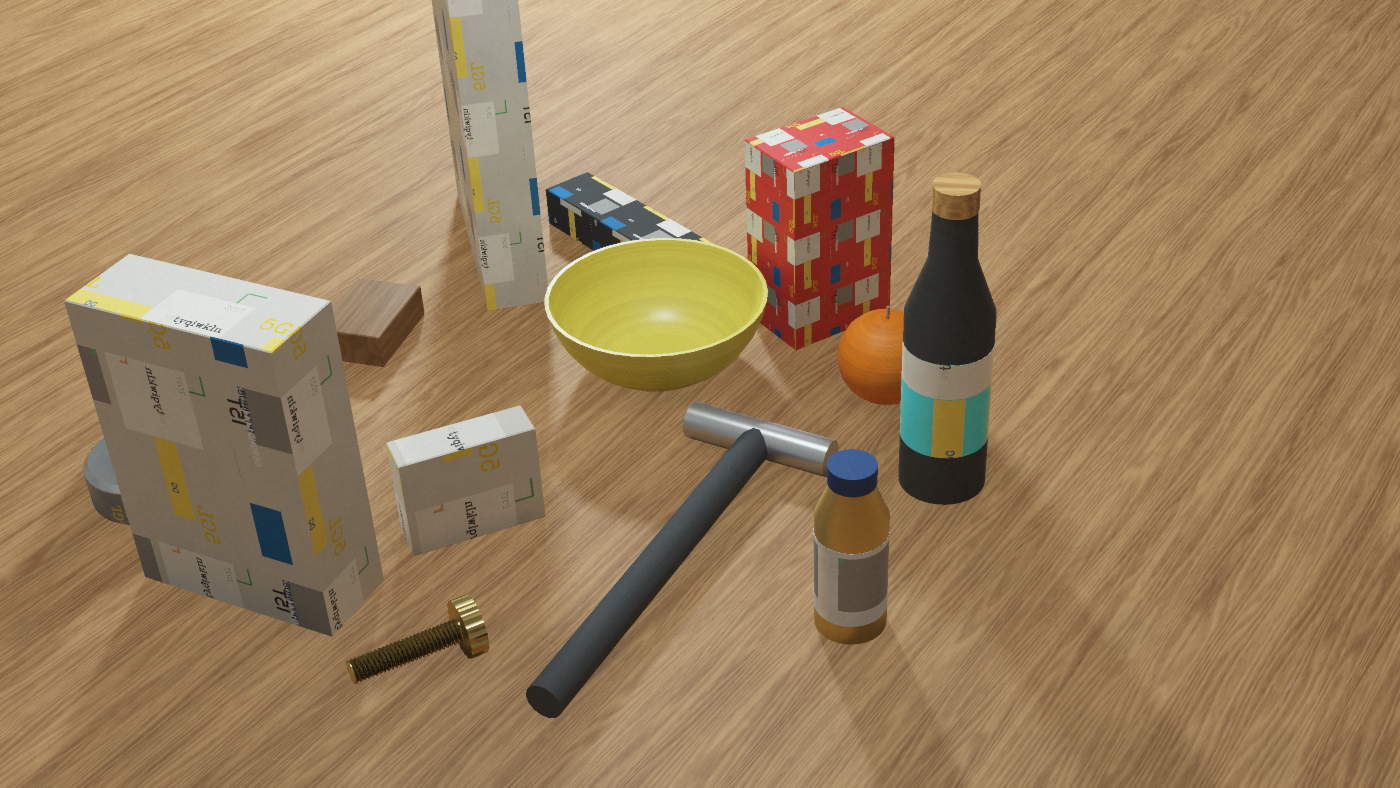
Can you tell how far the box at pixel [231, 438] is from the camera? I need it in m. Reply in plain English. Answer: Measured from the camera, the box at pixel [231, 438] is 1.0 meters away.
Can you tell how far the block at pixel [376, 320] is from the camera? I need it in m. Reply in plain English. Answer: Measured from the camera, the block at pixel [376, 320] is 1.4 meters away.
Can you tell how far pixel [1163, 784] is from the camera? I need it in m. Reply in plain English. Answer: Measured from the camera, pixel [1163, 784] is 1.0 meters away.
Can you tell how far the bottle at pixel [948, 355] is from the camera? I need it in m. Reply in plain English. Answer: Measured from the camera, the bottle at pixel [948, 355] is 1.1 meters away.
